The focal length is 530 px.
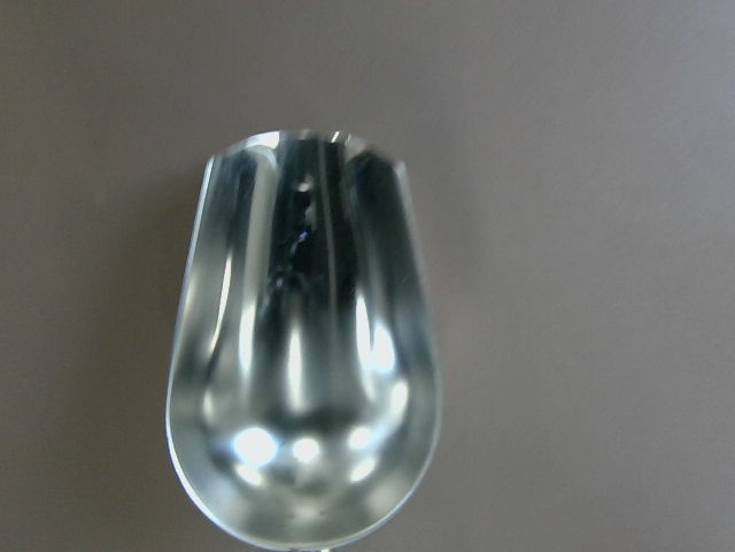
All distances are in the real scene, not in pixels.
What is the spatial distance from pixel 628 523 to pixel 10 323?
27.8 cm

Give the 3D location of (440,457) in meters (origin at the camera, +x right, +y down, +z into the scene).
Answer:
(0.031, 0.079, 0.229)

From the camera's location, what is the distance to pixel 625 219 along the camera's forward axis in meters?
0.215

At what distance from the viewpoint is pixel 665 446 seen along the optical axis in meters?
0.238

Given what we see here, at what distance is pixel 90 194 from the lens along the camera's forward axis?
195mm

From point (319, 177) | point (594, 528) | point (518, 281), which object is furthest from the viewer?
point (594, 528)

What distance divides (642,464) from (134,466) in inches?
8.69

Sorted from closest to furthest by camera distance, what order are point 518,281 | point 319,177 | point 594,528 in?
point 319,177 → point 518,281 → point 594,528

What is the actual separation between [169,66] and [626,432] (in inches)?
9.41

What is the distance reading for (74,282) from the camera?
0.201 m

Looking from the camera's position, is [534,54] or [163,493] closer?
[534,54]

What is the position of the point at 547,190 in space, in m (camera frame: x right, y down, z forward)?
(0.070, -0.033, 0.210)

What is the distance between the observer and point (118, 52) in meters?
0.186

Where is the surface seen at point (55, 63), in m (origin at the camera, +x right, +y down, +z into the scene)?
(-0.110, -0.074, 0.185)

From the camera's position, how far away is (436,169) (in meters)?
0.204

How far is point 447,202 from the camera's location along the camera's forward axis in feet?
0.680

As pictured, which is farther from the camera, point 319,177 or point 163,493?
point 163,493

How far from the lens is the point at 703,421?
9.34 inches

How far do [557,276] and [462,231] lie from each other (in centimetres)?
4.5

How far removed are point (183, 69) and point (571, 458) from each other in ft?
0.735

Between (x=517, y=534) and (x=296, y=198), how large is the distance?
0.589 ft

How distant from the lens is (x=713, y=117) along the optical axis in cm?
20.9

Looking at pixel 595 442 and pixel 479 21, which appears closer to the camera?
pixel 479 21
